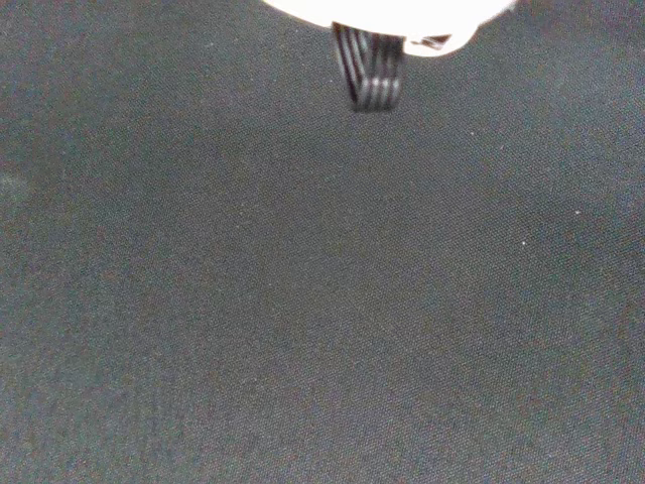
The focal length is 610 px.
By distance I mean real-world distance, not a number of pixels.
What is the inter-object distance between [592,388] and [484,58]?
0.107 metres

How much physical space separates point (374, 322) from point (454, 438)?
0.135 ft

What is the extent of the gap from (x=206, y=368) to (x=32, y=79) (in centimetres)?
11.2

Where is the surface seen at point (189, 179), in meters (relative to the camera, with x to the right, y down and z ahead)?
(-0.044, -0.020, 0.198)

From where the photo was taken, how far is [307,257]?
0.193m

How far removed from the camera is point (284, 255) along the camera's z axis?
194 millimetres

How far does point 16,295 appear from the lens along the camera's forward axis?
0.198 metres

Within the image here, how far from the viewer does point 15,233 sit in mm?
200

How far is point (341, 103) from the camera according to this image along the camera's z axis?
0.199 meters

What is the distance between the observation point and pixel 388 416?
18.6 cm

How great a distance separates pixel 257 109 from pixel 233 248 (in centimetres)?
4.6

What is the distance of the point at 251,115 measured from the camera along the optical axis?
20.0cm

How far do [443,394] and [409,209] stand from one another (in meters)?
0.058

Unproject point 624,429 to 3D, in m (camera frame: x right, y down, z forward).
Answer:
(0.087, 0.054, 0.181)

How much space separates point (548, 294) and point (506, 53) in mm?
77

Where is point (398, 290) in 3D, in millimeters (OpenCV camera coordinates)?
(23, 15, 190)

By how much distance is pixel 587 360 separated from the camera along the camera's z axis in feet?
0.605

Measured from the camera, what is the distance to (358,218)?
0.194 m
